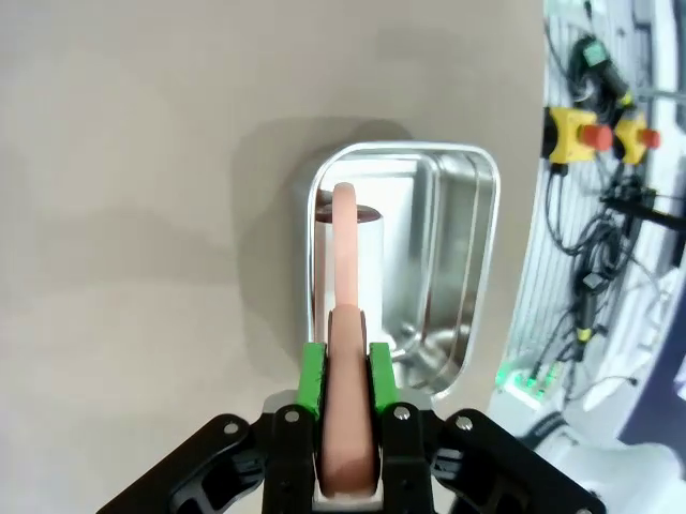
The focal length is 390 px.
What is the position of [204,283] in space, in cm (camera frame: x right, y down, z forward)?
(-8.5, 1.3, 23.0)

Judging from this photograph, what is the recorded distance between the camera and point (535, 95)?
0.292 m

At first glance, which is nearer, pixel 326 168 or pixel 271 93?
pixel 326 168

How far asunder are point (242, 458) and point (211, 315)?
157 millimetres

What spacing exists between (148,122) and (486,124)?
9.43 inches

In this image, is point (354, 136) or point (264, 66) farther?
point (354, 136)

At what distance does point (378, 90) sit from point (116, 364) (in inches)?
9.79

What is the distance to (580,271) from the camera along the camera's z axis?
671mm

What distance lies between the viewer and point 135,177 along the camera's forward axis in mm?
192

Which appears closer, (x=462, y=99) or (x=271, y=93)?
(x=271, y=93)

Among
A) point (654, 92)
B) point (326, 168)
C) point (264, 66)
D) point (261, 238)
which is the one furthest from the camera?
point (654, 92)

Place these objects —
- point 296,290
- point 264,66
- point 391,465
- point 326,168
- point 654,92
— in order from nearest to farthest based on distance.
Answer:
point 391,465, point 326,168, point 264,66, point 296,290, point 654,92

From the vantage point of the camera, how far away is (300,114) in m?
0.219

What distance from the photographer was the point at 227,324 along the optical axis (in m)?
0.247

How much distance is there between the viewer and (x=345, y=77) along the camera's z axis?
0.728 feet

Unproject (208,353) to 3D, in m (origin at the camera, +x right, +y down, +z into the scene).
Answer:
(-0.091, 0.062, 0.248)

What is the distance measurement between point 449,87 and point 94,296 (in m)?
0.275

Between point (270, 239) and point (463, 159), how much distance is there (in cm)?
13.1

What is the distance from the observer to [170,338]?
23.3 cm

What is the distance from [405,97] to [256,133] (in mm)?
103

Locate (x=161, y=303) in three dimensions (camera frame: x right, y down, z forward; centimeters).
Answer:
(-11.2, 2.5, 22.3)

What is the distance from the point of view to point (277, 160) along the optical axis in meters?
0.223

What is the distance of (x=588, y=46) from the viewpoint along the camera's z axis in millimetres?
458
